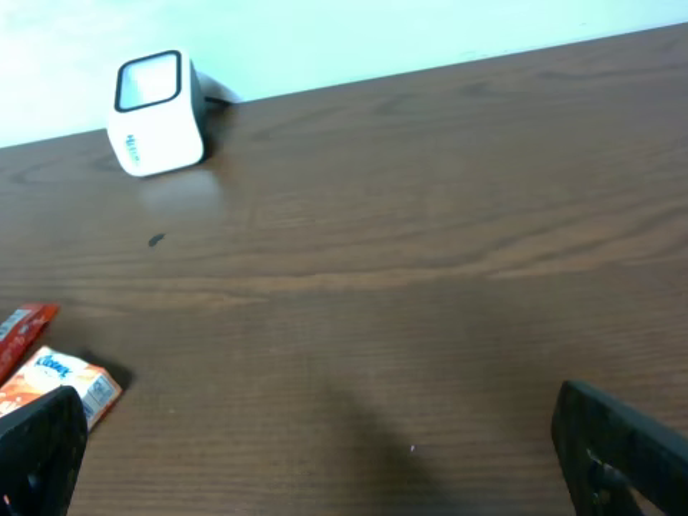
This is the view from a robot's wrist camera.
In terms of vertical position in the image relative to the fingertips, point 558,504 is further down.
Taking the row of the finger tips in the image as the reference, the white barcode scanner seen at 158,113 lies above it.
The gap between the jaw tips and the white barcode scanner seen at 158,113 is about 41 cm.
